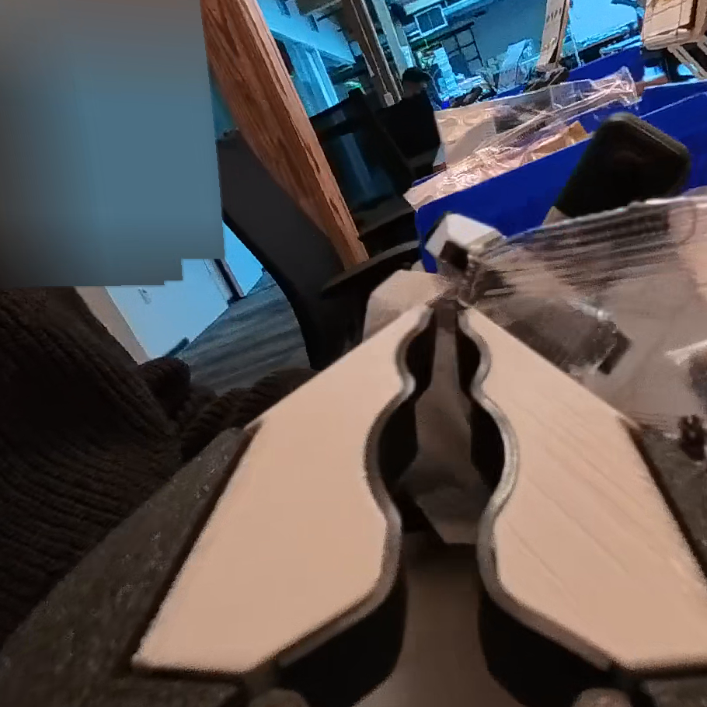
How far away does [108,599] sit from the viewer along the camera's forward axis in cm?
7.5

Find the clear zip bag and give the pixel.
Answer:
[565,273]

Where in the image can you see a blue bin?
(558, 161)

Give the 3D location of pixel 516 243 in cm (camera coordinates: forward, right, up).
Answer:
(15.3, 4.2, 2.7)

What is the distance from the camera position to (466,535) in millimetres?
210

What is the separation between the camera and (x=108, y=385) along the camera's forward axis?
305 mm

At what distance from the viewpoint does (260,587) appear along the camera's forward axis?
74 mm

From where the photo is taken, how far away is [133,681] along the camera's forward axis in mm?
66

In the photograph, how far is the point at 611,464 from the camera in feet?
0.277

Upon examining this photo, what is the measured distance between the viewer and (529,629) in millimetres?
66

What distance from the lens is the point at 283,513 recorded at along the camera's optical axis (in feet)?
0.274
